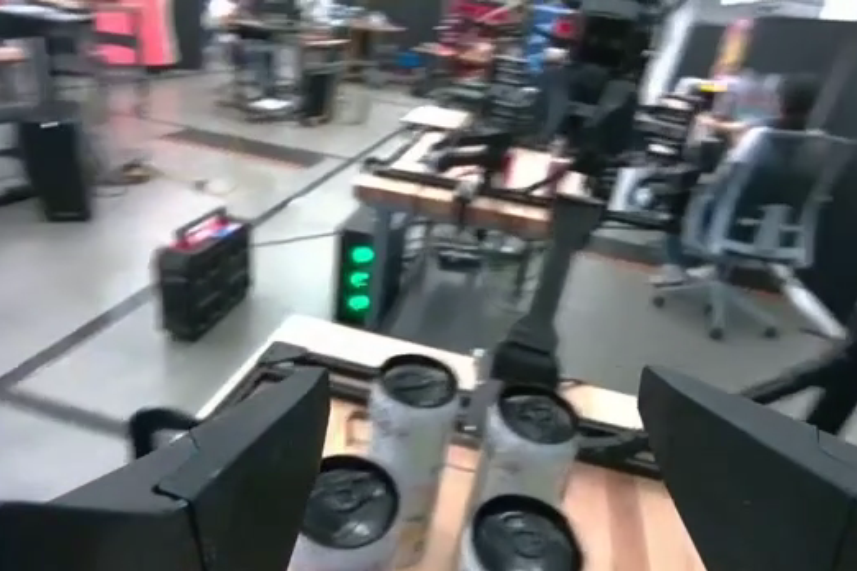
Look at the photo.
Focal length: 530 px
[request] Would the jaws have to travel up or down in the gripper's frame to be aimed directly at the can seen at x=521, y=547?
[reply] down
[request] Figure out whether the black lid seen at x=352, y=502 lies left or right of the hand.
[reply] left
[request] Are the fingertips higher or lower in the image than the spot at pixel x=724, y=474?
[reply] higher
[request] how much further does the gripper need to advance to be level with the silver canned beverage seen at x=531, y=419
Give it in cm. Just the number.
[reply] 18.4
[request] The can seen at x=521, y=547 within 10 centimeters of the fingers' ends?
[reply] nope
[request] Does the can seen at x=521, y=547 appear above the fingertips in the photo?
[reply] nope
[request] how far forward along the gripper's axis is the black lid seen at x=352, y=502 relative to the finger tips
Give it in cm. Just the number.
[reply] 10.5
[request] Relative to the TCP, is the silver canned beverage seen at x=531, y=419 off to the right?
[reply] yep
